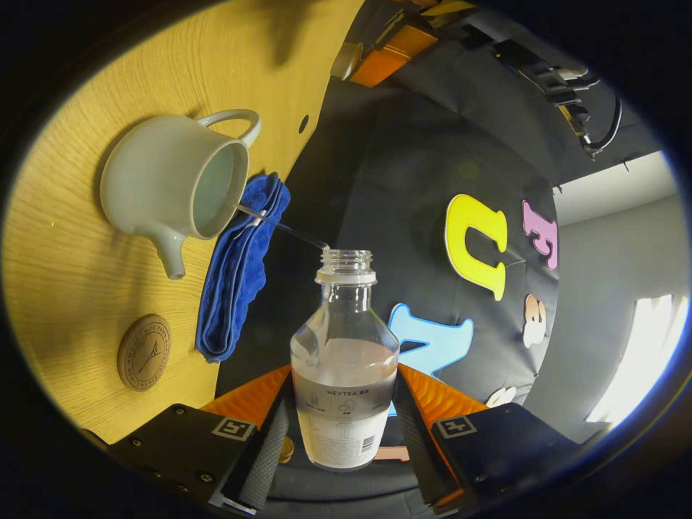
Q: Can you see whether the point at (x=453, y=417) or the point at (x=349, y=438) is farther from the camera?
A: The point at (x=349, y=438).
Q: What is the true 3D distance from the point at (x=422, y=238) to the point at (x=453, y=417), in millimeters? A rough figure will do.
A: 594 mm.
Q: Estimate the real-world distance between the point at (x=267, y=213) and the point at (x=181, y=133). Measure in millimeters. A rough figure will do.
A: 274 mm.
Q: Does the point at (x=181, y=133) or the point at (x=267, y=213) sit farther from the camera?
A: The point at (x=267, y=213).
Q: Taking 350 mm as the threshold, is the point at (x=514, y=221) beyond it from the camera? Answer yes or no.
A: Yes.
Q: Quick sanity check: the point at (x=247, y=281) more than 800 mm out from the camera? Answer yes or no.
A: No.
